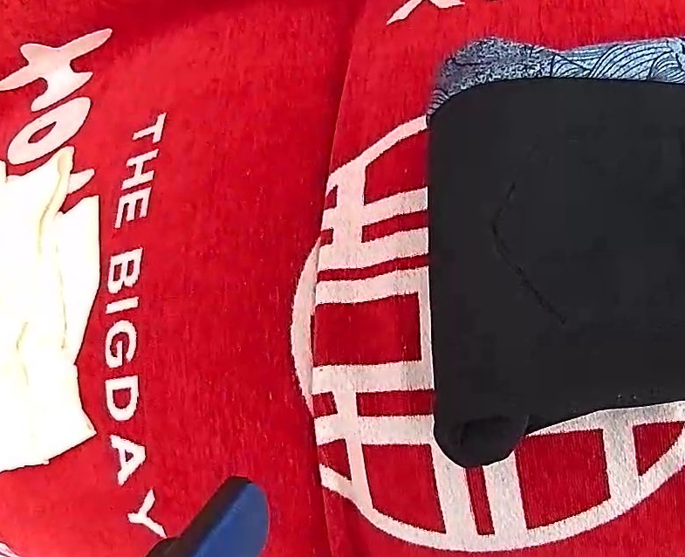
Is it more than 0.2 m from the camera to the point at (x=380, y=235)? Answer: Yes
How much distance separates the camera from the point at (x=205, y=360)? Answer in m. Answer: Roughly 0.365 m from the viewpoint.
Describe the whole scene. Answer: A red fabric with pale lettering and a large round emblem fills the view. A folded black cloth item lies on the right with a blue patterned fabric showing behind it, and a crumpled pale cloth is at the left edge. A blue and black tip pokes in from the bottom.
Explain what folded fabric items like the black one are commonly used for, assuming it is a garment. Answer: A garment is normally worn as clothing.
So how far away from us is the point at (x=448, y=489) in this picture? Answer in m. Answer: Around 0.294 m.
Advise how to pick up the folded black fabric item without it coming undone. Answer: Grip all the layers together and lift gently.
